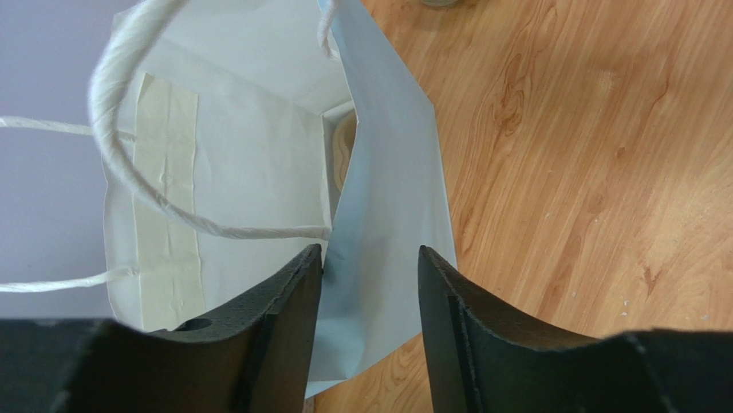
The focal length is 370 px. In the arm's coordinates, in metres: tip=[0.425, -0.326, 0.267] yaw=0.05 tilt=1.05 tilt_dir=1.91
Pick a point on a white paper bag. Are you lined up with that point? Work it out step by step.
White paper bag: pixel (237, 101)
Spot straight below the gripper: (483, 255)
Offset right in the picture ≈ -0.197 m
Offset up in the picture ≈ 0.140 m
Picture right, in the arm's axes = (cos(yaw), sin(yaw)) = (cos(0.05), sin(0.05)) = (0.999, 0.050)
Picture up, in the arm's axes = (-sin(yaw), cos(yaw)) = (-0.050, 0.999)
Move = offset right * picture right + offset up * picture up = -0.197 * (0.999, 0.050) + 0.140 * (-0.050, 0.999) = (-0.204, 0.130) m
New position = tip + move = (0.425, -0.326) + (-0.204, 0.130) = (0.221, -0.196) m
Distance to move = sqrt((-0.204)^2 + 0.130^2) = 0.242 m
Lined up (within 0.02 m)? 0.242 >= 0.02, so no
